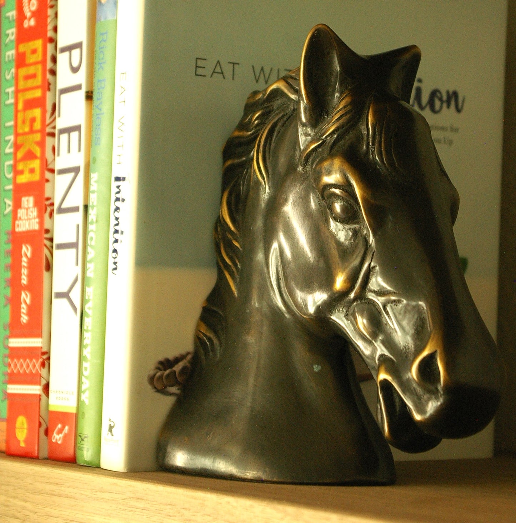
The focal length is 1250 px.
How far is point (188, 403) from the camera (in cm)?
63.5
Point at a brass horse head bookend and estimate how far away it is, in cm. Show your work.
Pixel: (332, 285)
Edges: (310, 480), (357, 56)
Apparent size = sqrt((357 - 310)**2 + (480 - 56)**2) = 427 px
True size ~ 19.8 cm
Distance = focal length * true size / apparent size = 1250 * 19.8 / 427 = 58.0 cm
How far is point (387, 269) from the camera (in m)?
0.547
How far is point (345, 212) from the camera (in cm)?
56.2
